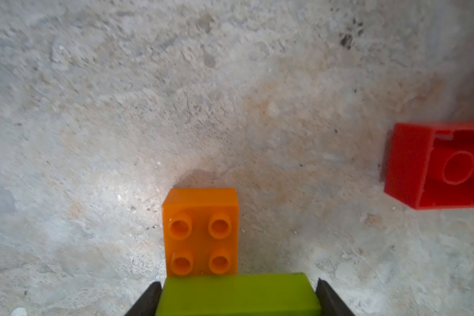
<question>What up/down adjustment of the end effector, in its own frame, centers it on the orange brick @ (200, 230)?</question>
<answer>Up: 27 mm</answer>
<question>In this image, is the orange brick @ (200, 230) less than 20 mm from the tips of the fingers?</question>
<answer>No</answer>
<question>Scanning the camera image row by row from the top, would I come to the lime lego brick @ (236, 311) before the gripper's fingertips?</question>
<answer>No</answer>
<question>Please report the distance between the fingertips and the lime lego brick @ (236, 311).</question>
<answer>About 20 mm</answer>
